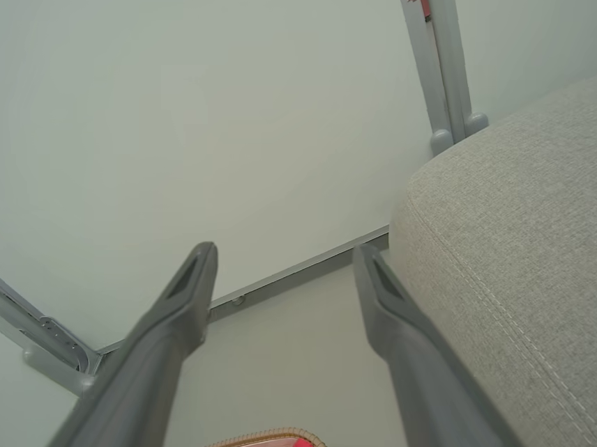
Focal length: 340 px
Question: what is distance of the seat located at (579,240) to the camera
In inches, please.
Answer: 9.4 in.

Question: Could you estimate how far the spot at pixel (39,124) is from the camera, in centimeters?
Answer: 55.3 cm.

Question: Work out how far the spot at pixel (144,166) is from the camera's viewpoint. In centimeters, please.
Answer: 62.3 cm.

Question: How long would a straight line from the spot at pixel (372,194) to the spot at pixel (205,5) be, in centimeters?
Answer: 45.5 cm.

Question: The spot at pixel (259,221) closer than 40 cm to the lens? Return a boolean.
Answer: False

